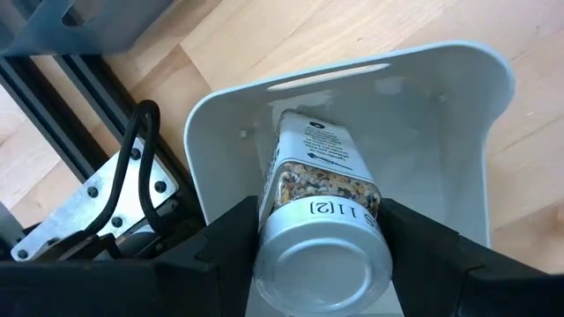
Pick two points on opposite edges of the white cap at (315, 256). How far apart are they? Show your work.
Physical size ≈ 4.0 cm
Edge pixels: (257, 256), (389, 256)
Size in pixels = 389 − 257 = 132 px
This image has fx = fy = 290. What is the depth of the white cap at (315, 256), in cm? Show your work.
Distance = focal length × physical size ÷ size in pixels = 290 × 4.0 ÷ 132 = 8.8 cm
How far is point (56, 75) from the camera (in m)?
0.238
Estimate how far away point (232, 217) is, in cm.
8.5
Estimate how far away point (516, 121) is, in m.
0.177
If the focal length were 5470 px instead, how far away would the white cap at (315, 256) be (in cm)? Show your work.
Distance = focal length × physical size ÷ size in pixels = 5470 × 4.0 ÷ 132 = 165.8 cm
